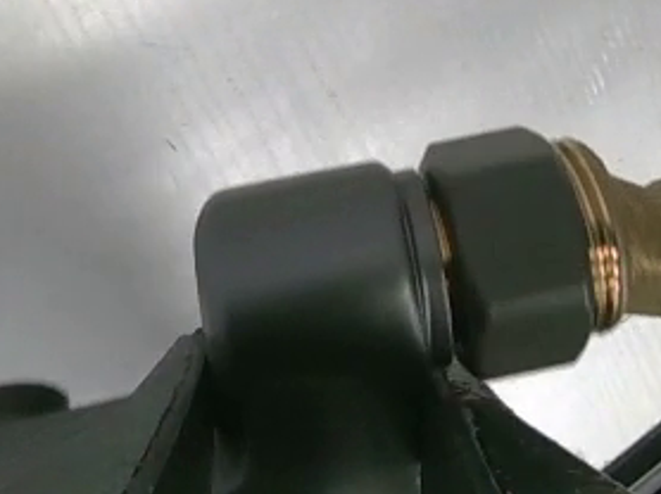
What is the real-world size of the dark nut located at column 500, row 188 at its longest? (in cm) About 3.2 cm.
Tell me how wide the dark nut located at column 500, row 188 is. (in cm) About 1.7 cm across.
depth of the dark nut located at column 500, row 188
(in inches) I'd say 4.7 in.
